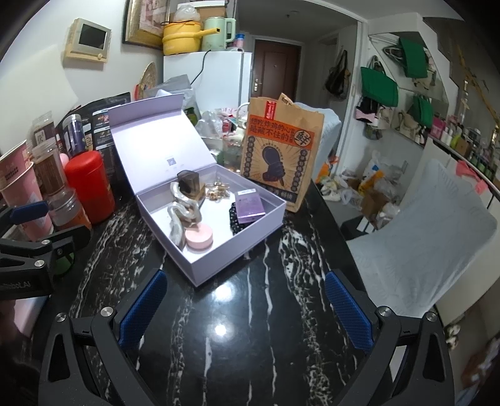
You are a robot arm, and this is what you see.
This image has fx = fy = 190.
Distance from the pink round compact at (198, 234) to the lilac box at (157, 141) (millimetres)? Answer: Somewhere around 270 millimetres.
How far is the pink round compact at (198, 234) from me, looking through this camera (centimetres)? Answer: Roughly 33.0 centimetres from the viewpoint.
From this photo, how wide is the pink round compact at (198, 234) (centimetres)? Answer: I'd say 4.8 centimetres.
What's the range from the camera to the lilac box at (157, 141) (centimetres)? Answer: Approximately 41.7 centimetres.
